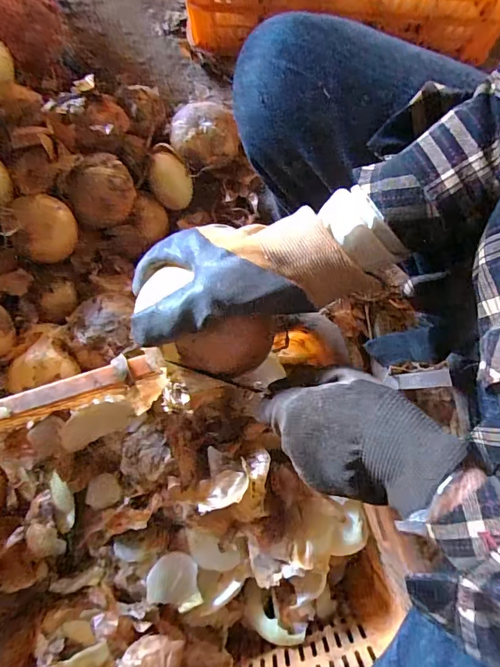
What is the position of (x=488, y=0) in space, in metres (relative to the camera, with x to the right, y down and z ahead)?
(0.325, -0.454, 0.583)

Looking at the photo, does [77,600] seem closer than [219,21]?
Yes

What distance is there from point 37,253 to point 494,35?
0.718 meters

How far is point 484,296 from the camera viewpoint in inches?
9.75

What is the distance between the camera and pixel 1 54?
0.505 metres

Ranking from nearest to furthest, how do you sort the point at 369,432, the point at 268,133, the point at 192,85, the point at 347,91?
the point at 369,432 → the point at 347,91 → the point at 268,133 → the point at 192,85

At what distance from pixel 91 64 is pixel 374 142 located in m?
0.606

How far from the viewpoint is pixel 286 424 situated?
0.928 feet

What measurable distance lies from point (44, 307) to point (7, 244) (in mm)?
89

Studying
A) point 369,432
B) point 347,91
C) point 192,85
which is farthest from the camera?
point 192,85

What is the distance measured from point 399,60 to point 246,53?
10.7 cm

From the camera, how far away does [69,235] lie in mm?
564

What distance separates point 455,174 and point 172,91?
609mm

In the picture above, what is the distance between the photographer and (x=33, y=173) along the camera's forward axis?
1.747 ft

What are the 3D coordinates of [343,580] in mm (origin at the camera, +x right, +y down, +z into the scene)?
(116, 306, 566)

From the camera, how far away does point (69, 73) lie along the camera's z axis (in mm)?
679

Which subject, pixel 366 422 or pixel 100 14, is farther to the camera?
pixel 100 14

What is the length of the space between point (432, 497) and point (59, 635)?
0.414m

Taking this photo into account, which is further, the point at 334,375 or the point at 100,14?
the point at 100,14

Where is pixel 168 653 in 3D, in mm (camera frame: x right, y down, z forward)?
(-77, 303, 437)

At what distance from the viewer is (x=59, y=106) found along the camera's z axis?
0.569m

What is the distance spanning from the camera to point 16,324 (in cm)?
54.2

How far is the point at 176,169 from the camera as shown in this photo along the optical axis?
0.638m
